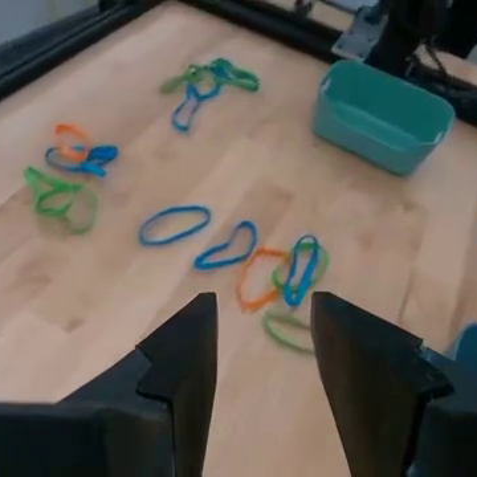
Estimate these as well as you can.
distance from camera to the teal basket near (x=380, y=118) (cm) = 56
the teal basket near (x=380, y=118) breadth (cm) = 16
